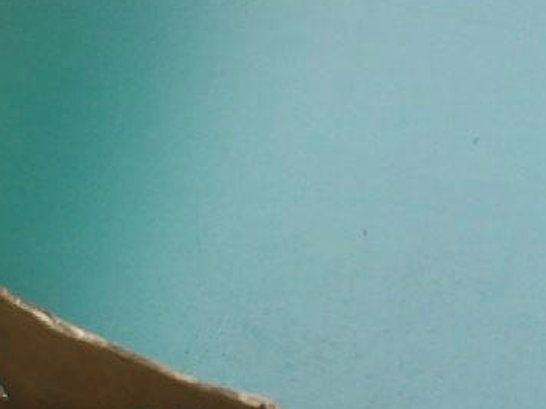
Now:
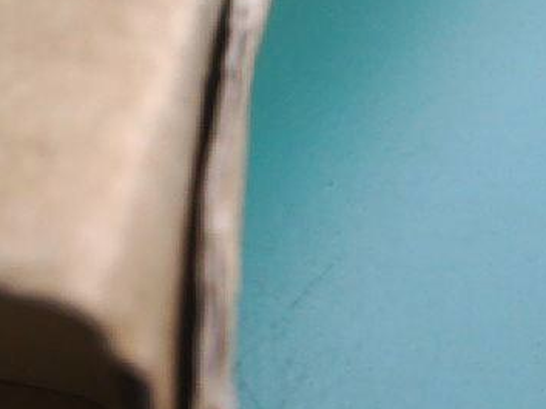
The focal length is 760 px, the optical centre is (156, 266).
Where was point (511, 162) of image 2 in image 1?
[182, 159]
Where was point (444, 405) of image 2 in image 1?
[155, 351]
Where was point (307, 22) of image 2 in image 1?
[25, 85]
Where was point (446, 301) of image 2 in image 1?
[149, 279]
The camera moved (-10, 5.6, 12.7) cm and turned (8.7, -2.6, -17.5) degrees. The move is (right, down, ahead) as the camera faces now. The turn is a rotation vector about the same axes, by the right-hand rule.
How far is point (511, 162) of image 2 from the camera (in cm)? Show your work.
Match in image 1: (182, 159)
Lens distortion: small
Without the rotation = (182, 159) rotated by (-8.7, 2.6, 17.5) degrees = (229, 291)
Parallax in x = 229 − 511 = -282 px
Pixels from centre = 229 − 156 = 73 px
Depth = (focal length × move right − pixels from centre × move ahead) / parallax = (760 × (-10) − 73 × 12.7) / (-282) = (-7600 − 927.1) / (-282) = -8527.1 / (-282) = 30.2 cm
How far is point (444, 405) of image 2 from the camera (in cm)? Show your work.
Match in image 1: (155, 351)
Lens distortion: small
Without the rotation = (155, 351) rotated by (-8.7, 2.6, 17.5) degrees = (145, 470)
Parallax in x = 145 − 444 = -299 px
Pixels from centre = 145 − 156 = -11 px
Depth = (focal length × move right − pixels from centre × move ahead) / parallax = (760 × (-10) − (-11) × 12.7) / (-299) = (-7600 − (-139.7)) / (-299) = -7460.3 / (-299) = 25.0 cm
